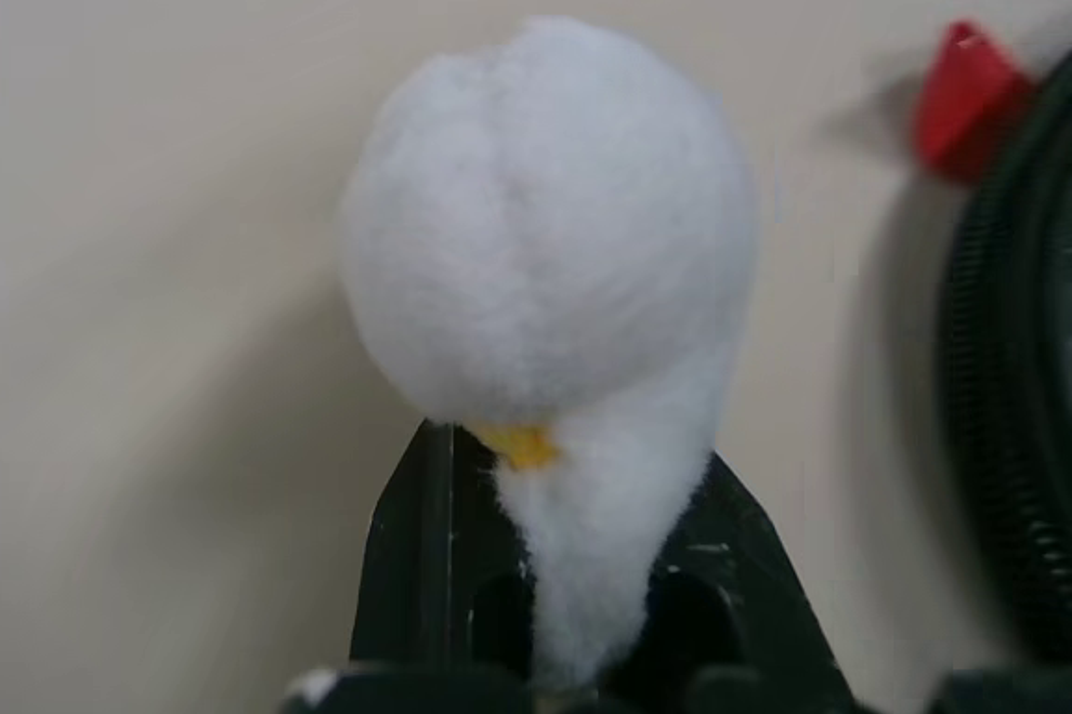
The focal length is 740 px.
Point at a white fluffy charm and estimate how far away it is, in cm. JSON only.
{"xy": [549, 218], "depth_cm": 5.9}
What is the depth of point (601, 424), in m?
0.062
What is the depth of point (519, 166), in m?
0.060
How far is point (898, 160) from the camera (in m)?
0.133
